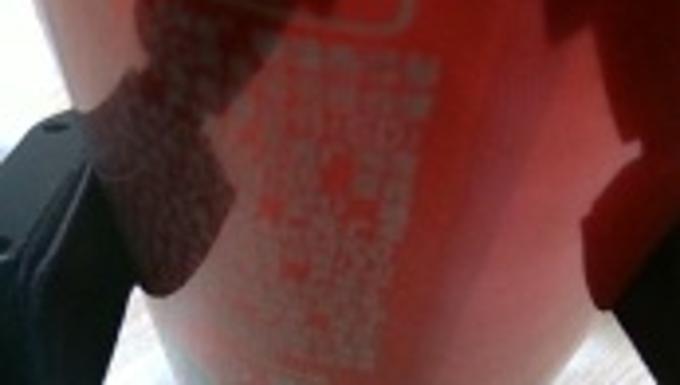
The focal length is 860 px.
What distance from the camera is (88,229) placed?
8.2 cm

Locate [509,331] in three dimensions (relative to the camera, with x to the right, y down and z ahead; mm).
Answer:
(14, 12, 76)

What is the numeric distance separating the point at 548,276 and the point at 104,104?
3.7 cm

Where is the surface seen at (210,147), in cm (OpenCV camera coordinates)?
(-0.9, -0.3, 5.8)

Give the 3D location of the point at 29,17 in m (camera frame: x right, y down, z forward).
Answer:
(-0.074, -0.042, 0.198)

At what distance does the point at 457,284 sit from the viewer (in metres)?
0.067

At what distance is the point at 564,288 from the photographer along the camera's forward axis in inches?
2.91

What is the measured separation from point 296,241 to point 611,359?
0.382ft

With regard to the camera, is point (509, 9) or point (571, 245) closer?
point (509, 9)

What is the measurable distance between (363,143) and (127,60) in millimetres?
16

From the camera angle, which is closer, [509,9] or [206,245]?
[509,9]

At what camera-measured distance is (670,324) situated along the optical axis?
0.089 meters

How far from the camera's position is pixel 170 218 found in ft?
0.228

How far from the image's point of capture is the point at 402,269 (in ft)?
0.211

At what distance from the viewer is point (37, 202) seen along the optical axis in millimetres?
78

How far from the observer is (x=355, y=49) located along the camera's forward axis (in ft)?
0.155

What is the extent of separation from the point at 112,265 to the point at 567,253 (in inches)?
1.84

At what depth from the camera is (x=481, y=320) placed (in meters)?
0.072

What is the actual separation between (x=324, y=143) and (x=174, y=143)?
1.2cm
